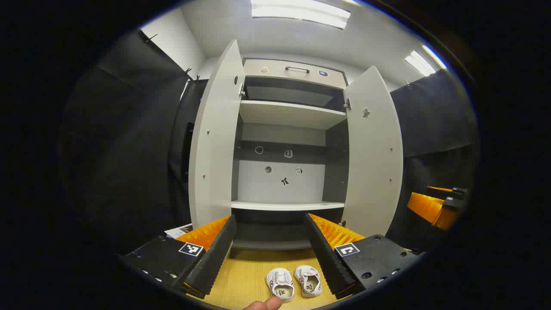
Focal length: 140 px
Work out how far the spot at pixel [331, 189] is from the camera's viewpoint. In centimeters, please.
Approximately 63.6 cm.
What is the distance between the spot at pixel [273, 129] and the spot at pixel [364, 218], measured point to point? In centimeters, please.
Approximately 64.7 cm.
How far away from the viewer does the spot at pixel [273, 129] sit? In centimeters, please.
Approximately 74.5 cm.
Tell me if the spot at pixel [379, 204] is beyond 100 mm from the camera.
Yes.
